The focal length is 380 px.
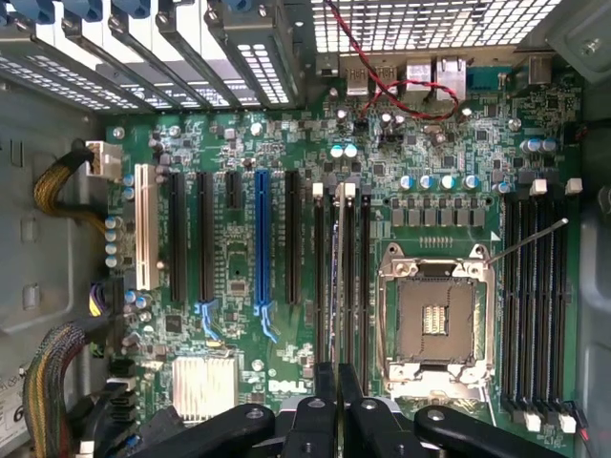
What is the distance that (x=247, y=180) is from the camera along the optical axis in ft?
0.860

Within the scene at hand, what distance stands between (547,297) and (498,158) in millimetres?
96

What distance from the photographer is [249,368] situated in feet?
0.876

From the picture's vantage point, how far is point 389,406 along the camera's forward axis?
0.336 ft

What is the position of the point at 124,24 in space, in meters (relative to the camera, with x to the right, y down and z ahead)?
(-0.074, -0.086, 0.152)

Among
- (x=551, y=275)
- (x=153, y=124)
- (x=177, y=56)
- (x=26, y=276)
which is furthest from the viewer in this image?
(x=153, y=124)

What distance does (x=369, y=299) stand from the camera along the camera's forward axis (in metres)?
0.256

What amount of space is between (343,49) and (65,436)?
0.867 ft

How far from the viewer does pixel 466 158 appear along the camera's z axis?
0.813 ft

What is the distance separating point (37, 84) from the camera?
0.205 metres

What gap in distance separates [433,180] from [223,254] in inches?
6.00

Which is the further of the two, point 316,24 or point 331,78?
point 331,78

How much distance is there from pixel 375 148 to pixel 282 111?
6.9 cm

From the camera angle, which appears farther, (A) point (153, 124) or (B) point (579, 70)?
(A) point (153, 124)

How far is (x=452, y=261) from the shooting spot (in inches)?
9.76

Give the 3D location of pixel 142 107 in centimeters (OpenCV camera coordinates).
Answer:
(-11.0, -8.6, 25.3)

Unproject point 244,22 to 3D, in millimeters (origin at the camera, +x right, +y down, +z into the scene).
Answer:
(-24, -84, 147)

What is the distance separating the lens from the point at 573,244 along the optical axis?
242 millimetres

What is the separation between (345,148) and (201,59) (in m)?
0.111

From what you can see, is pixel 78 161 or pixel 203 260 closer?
pixel 78 161

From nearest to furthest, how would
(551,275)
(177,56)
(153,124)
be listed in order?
(177,56) → (551,275) → (153,124)

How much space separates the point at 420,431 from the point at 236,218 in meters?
0.198

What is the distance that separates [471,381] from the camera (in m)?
0.247
